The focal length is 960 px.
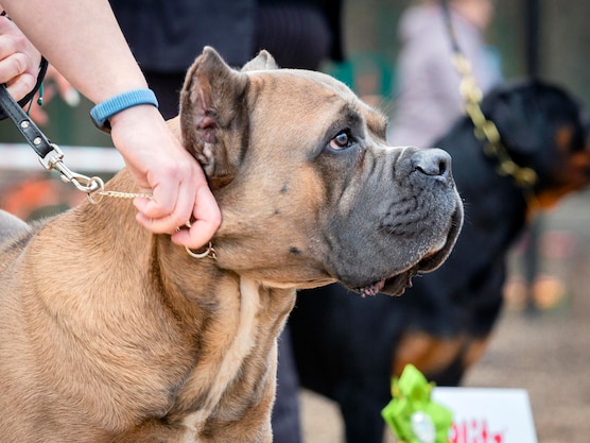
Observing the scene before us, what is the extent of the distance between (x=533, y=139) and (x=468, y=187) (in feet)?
1.55

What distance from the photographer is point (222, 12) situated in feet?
11.2

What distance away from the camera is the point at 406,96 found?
7396 mm

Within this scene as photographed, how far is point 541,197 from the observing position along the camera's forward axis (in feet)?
16.5

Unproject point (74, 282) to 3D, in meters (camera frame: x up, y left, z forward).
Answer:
(-0.15, 0.54, 2.35)

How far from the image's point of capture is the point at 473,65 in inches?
300

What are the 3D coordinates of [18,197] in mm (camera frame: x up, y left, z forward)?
(193, 2182, 7582)

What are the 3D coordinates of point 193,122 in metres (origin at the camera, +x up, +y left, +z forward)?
(0.23, 0.24, 2.26)

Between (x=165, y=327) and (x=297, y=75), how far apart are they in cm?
74

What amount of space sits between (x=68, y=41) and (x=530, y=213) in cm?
325

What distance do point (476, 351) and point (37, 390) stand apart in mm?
2839

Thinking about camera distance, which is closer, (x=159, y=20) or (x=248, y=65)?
(x=248, y=65)

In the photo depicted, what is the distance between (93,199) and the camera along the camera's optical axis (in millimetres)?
2447

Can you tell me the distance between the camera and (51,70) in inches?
143

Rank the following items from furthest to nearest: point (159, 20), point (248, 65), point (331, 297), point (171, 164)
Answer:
point (331, 297) → point (159, 20) → point (248, 65) → point (171, 164)

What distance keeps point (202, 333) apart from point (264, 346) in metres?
0.24

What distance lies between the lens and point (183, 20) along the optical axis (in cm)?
339

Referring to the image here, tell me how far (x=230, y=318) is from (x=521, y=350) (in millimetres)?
6094

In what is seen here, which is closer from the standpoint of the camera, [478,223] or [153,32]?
[153,32]

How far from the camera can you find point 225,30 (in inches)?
134

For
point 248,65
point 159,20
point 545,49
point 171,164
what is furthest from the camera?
point 545,49

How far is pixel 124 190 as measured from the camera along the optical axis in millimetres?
2431
